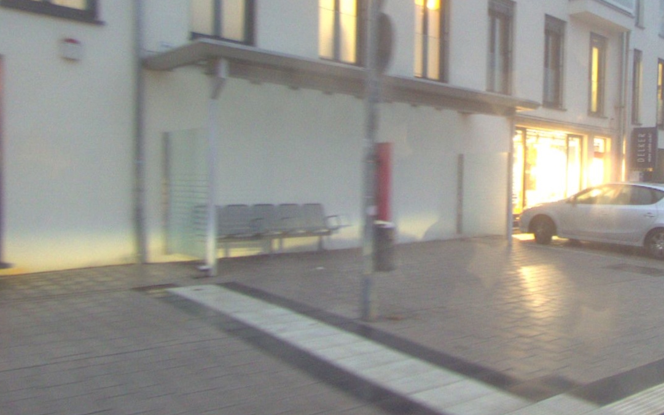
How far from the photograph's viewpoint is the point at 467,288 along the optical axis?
766 cm

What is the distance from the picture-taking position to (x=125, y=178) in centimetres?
941

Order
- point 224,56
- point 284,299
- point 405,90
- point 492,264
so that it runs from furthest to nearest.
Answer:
point 405,90 → point 492,264 → point 224,56 → point 284,299

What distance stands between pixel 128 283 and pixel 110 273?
1002 mm

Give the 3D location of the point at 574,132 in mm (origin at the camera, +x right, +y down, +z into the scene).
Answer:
(7183, -2133, 17279)

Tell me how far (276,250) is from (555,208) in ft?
20.5

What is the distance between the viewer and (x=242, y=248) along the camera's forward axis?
1063 cm

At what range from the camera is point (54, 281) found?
346 inches

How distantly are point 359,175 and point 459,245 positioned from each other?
8.12 ft

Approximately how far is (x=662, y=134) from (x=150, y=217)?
60.9ft

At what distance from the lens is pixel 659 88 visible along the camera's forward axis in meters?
20.4

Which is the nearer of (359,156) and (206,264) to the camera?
(206,264)

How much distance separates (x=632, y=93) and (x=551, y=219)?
778 centimetres

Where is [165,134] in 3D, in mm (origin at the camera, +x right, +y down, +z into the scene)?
(-2488, -1070, 9703)

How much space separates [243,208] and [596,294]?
19.2 feet

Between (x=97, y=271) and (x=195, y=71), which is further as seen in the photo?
(x=195, y=71)

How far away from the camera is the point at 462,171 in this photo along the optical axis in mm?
13962

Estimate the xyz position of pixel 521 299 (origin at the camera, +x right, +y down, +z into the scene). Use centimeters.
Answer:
(225, 106, 700)

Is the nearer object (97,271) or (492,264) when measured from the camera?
(97,271)

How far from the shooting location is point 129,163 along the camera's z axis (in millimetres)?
9431

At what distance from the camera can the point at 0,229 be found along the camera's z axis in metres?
8.61

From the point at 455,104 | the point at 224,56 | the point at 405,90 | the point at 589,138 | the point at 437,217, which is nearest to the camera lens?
the point at 224,56

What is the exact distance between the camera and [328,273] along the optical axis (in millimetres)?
8591
